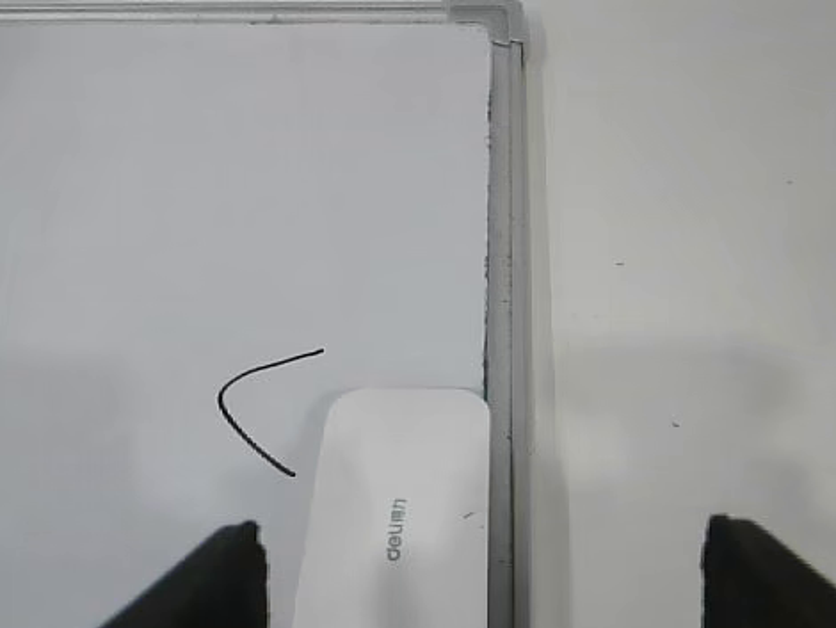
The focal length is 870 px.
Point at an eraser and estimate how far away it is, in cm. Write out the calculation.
Position in the image: (390, 568)
Edge pixels: (303, 568), (488, 574)
Apparent size = sqrt((488 - 303)^2 + (574 - 568)^2) = 185 px
Real size ≈ 5.9 cm
Distance = focal length * real size / apparent size = 870 * 5.9 / 185 = 27.7 cm
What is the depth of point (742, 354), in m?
0.38
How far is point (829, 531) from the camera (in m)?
0.33
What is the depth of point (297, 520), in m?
0.32
